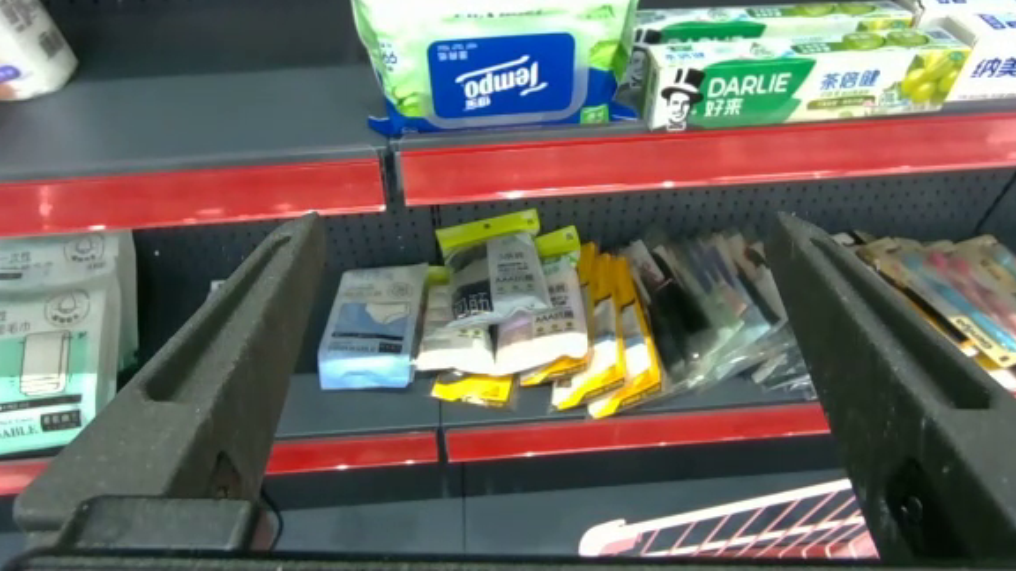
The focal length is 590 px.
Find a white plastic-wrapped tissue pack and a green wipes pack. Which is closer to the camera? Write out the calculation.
White plastic-wrapped tissue pack: at (2, 51), depth ≈ 46.7 cm
Green wipes pack: at (493, 57), depth ≈ 36.5 cm
Comparison: 36.5 < 46.7
Answer: green wipes pack
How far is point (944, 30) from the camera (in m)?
0.437
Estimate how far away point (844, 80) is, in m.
0.402
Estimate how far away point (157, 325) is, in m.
0.838
